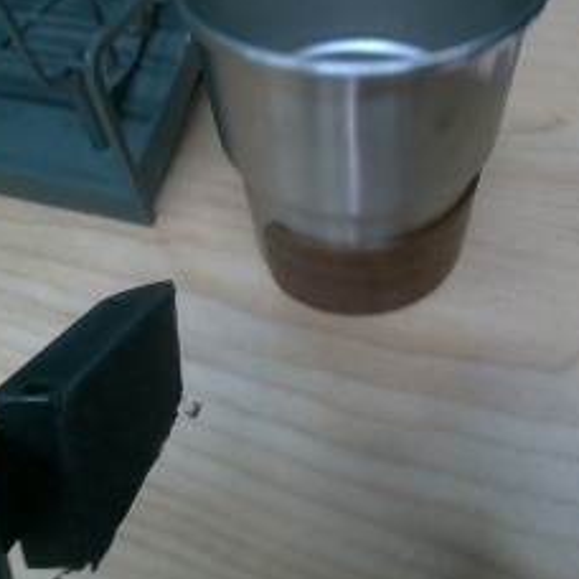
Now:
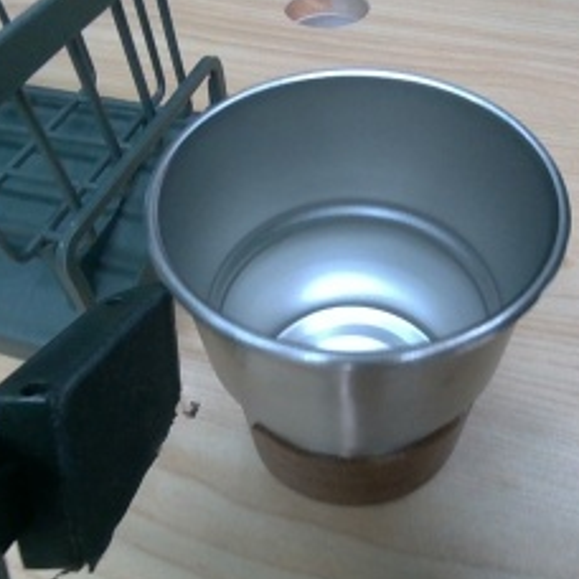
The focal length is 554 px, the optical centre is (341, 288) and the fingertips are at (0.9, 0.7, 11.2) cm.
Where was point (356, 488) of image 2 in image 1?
[362, 287]
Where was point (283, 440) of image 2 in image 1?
[294, 232]
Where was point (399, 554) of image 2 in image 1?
[403, 352]
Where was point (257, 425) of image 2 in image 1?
[270, 224]
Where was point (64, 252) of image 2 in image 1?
[91, 64]
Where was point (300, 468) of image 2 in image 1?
[308, 262]
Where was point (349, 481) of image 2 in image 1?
[355, 275]
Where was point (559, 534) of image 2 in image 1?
[549, 335]
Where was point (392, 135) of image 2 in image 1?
out of view
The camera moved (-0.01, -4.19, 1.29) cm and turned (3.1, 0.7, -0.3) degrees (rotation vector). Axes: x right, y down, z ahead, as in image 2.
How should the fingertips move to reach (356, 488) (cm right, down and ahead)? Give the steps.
In image 1: (362, 287)
Lens distortion: small
Corrected for the turn = (362, 287) rotated by (-3.1, -0.7, 0.3) degrees = (355, 317)
Disparity in y = 317 - 488 = -171 px
Pixels from centre = 317 - 288 = 29 px
Depth = (focal length · move down - pixels from centre · move ahead) / disparity = (554 · (-4.19) - 29 · 1.29) / (-171) = (-2321.26 - 37.41) / (-171) = -2358.67 / (-171) = 13.8 cm
Right of the camera = (x - centre x) · depth / focal length = (356 - 341) · 13.8 / 554 = 0.4 cm
Down from the camera = (y - centre y) · depth / focal length = (488 - 288) · 13.8 / 554 = 5.0 cm
From the fingertips = (right, down, depth) - fingertips = (0.4, 5.0, 13.8) - (0.9, 0.7, 11.2) = (-0.5, 4.3, 2.6) cm
Between the fingers? no
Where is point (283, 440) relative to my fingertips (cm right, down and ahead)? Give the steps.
In image 1: (294, 232)
Lens distortion: small
Corrected for the turn = (294, 232) rotated by (-3.1, -0.7, 0.3) degrees = (288, 262)
Disparity in y = 262 - 440 = -178 px
Pixels from centre = 262 - 288 = -26 px
Depth = (focal length · move down - pixels from centre · move ahead) / disparity = (554 · (-4.19) - (-26) · 1.29) / (-178) = (-2321.26 - (-33.54)) / (-178) = -2287.72 / (-178) = 12.9 cm
Right of the camera = (x - centre x) · depth / focal length = (283 - 341) · 12.9 / 554 = -1.4 cm
Down from the camera = (y - centre y) · depth / focal length = (440 - 288) · 12.9 / 554 = 3.5 cm
From the fingertips = (right, down, depth) - fingertips = (-1.4, 3.5, 12.9) - (0.9, 0.7, 11.2) = (-2.3, 2.8, 1.7) cm
Between the fingers? no
